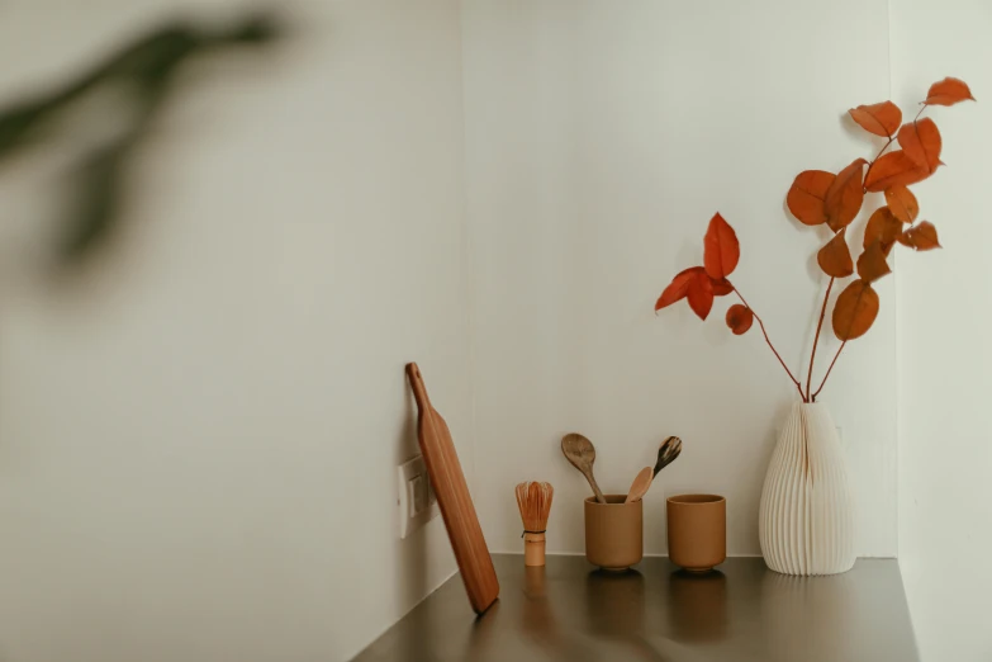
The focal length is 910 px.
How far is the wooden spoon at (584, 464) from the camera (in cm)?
149.3
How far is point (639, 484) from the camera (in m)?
1.417
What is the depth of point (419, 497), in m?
1.218
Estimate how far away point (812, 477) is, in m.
1.358
